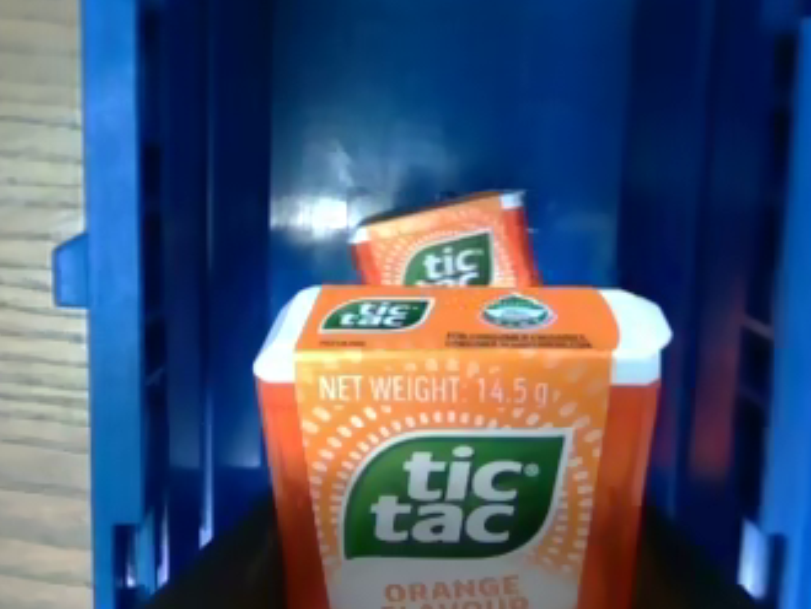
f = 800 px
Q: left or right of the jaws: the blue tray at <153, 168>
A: Left.
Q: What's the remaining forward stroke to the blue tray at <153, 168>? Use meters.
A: About 0.021 m.
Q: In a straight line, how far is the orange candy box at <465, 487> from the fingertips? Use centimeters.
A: About 2.6 cm.
